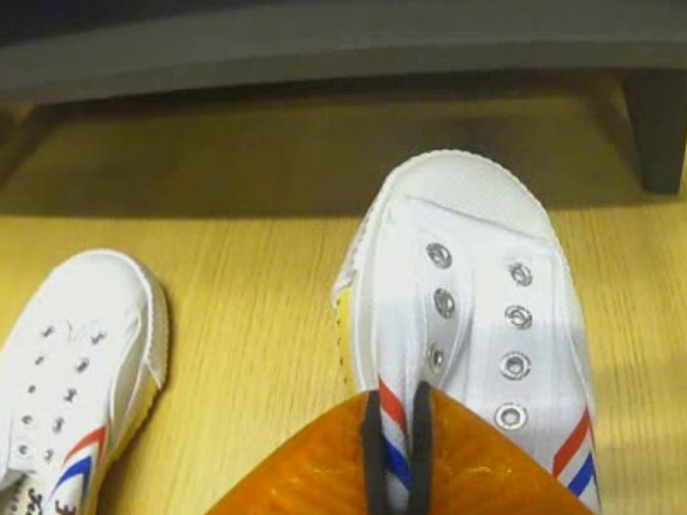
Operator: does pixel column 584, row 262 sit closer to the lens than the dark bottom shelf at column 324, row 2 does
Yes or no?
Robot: No
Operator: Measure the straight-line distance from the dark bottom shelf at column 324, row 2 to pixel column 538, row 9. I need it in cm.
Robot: About 9.0 cm
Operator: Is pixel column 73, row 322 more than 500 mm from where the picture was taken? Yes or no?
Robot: No
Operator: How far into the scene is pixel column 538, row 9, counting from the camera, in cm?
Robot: About 18.1 cm
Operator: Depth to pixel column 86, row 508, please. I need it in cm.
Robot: About 17.8 cm
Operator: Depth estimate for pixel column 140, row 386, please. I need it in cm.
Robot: About 22.0 cm
